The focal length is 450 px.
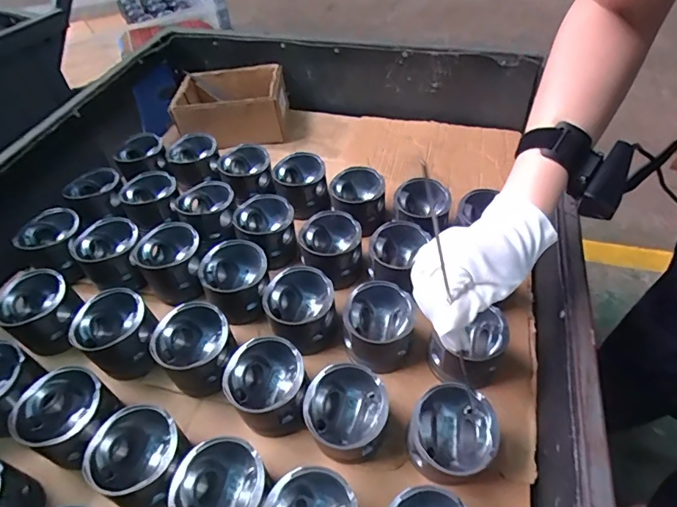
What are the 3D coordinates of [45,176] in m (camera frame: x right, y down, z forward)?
(-0.447, -0.117, 0.709)

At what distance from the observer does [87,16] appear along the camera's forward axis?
1962 millimetres

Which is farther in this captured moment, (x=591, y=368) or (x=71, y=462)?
(x=71, y=462)

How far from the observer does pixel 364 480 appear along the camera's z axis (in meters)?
0.47

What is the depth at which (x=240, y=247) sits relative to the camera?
61.0cm

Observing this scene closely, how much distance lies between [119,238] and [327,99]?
0.50m

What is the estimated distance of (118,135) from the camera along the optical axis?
2.804ft

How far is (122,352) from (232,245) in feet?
0.60

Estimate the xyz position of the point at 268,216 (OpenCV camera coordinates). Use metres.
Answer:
(-0.104, -0.056, 0.683)

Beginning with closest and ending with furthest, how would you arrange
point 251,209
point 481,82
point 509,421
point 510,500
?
1. point 510,500
2. point 509,421
3. point 251,209
4. point 481,82

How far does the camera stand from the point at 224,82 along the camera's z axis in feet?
2.98

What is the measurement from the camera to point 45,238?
2.160ft

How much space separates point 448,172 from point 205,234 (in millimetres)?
418

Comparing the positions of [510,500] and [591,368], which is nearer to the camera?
[591,368]

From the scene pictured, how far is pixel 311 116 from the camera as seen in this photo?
95.6 centimetres

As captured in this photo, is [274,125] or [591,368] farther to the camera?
[274,125]

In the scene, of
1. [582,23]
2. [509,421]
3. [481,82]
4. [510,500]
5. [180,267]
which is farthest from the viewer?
[481,82]

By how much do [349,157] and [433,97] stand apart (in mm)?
209

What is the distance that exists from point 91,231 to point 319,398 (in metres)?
0.41

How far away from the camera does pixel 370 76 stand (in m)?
0.87

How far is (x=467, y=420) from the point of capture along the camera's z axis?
45.9cm

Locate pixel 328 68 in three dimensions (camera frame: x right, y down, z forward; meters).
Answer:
(-0.019, -0.366, 0.895)

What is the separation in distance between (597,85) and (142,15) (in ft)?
6.75
